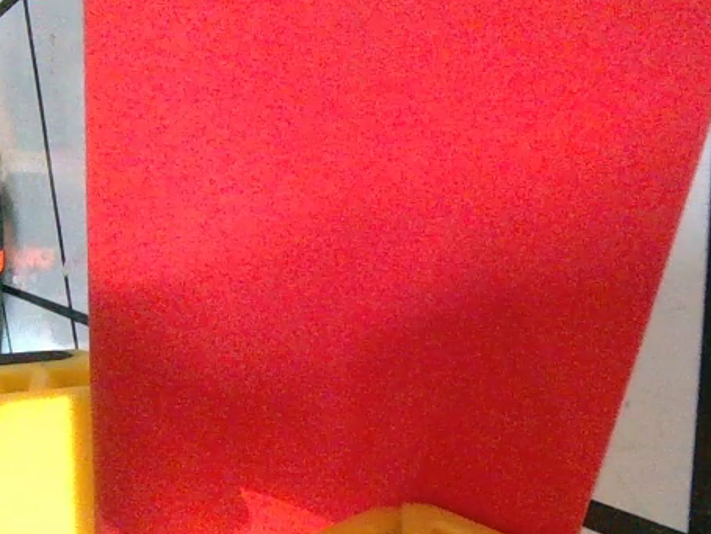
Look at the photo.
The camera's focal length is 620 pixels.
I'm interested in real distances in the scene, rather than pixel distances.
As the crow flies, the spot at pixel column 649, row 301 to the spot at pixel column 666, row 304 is 0.2 cm.
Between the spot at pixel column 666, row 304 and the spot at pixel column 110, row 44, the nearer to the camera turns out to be the spot at pixel column 666, row 304.
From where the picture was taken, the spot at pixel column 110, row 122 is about 10.3 cm away.
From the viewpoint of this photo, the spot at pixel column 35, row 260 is 23.3 cm away.
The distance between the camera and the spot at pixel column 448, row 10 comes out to 7.2 cm.
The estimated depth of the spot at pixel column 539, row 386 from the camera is 7.1 cm.
